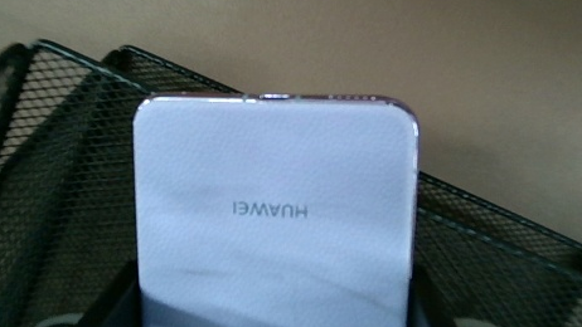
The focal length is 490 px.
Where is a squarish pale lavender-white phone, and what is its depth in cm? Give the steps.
Pixel: (273, 243)
Edge pixels: (138, 244), (412, 252)
Apparent span = √((412 - 138)² + (252 - 244)²) = 274 px
Physical span ≈ 7.0 cm
Depth = focal length · physical span / apparent span = 490 · 7.0 / 274 = 12.5 cm
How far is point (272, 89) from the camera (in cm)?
22.1
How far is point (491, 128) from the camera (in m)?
0.223
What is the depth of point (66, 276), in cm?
22.7
